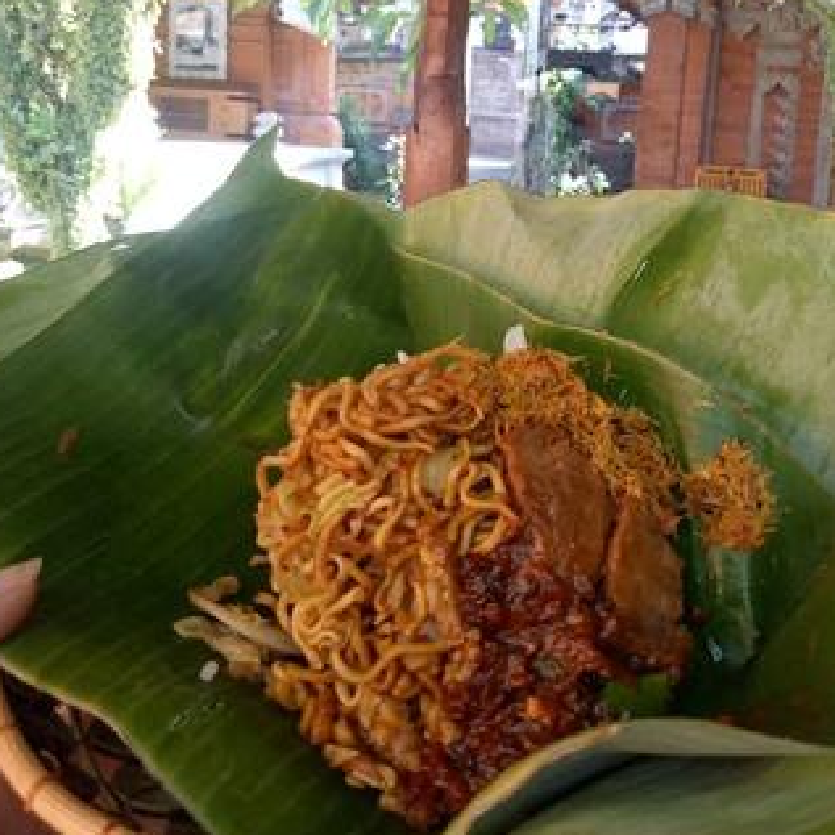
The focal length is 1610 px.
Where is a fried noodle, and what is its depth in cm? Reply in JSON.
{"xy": [377, 551], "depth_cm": 44.5}
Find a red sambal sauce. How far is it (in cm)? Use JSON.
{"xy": [512, 675], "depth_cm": 43.7}
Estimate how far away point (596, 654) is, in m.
0.44
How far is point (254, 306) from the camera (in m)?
0.48
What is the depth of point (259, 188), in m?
0.48
